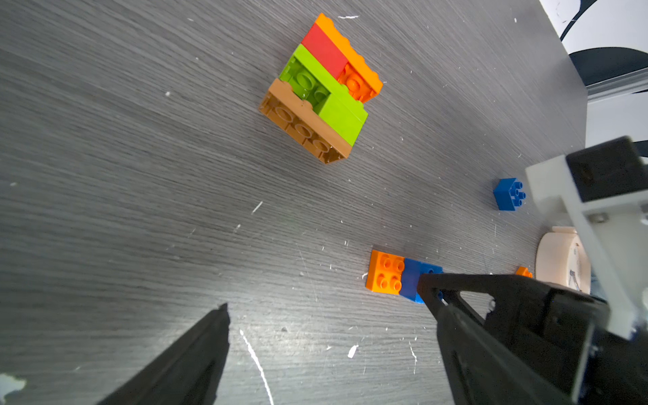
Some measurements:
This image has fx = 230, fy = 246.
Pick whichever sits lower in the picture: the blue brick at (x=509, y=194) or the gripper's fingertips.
In the picture, the gripper's fingertips appear lower than the blue brick at (x=509, y=194).
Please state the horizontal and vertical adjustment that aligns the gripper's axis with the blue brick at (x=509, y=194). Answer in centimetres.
Aligning the claw with the blue brick at (x=509, y=194) in the end effector's frame takes 24.4 cm right and 4.8 cm down.
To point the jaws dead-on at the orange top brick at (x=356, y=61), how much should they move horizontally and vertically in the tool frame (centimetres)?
To center the orange top brick at (x=356, y=61) on the tool axis, the gripper moves 2.0 cm right and 9.5 cm up.
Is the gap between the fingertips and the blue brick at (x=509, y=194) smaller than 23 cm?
Nope
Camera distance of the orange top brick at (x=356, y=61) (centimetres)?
The camera sees the orange top brick at (x=356, y=61) at a depth of 16.4 cm.
